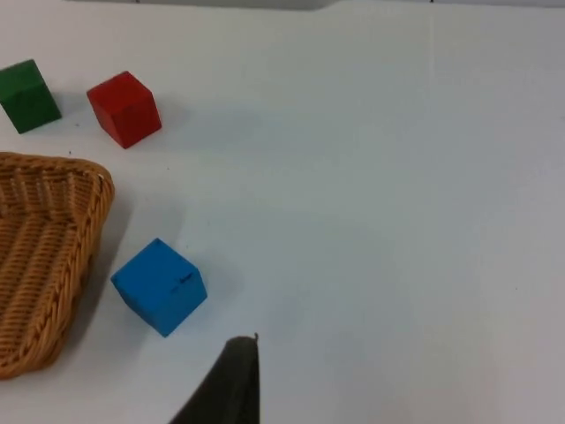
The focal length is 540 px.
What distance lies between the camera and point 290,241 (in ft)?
1.60

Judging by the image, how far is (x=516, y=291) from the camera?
0.45m

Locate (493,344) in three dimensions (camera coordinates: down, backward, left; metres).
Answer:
(0.092, -0.424, -0.165)

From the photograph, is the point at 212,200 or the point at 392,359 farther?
the point at 212,200

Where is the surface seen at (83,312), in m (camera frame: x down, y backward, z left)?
(0.071, -0.454, 0.166)

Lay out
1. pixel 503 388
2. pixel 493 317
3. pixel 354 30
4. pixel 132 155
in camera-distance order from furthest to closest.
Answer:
pixel 354 30 → pixel 132 155 → pixel 493 317 → pixel 503 388

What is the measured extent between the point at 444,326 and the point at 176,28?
49.0cm

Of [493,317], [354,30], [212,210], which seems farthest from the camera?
[354,30]

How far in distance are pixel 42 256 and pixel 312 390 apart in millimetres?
262

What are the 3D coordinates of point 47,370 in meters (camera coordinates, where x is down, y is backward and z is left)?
(0.112, -0.426, 0.184)

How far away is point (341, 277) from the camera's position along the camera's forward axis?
1.520 ft

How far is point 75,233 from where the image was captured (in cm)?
48.7

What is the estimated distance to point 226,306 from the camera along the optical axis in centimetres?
45.2

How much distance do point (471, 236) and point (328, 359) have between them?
6.89 inches

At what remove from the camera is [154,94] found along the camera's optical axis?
2.008 feet

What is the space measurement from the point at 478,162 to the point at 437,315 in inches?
7.06

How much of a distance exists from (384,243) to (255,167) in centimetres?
15.2

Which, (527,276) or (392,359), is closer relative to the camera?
(392,359)

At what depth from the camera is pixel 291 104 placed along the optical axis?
59.3 centimetres

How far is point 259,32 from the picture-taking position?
0.67 metres

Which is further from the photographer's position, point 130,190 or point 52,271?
point 130,190

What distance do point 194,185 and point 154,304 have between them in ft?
0.54

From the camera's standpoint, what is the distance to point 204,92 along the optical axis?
610mm
